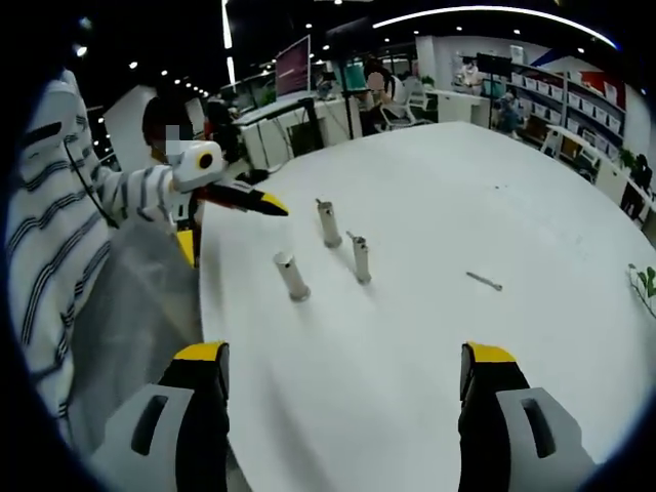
- Compute the depth of point (x=387, y=132) in camera coordinates. Tell me briefly.
- Roughly 69.8 cm from the viewpoint.
- Compute the depth of point (x=340, y=253) in camera coordinates. Tell me briefly.
- Roughly 29.8 cm from the viewpoint.
- Compute the depth of point (x=413, y=196) in camera coordinates. Tell me briefly.
- Roughly 37.3 cm from the viewpoint.
- Compute the depth of point (x=221, y=301) in camera coordinates. Tell me briefly.
- Roughly 26.7 cm from the viewpoint.
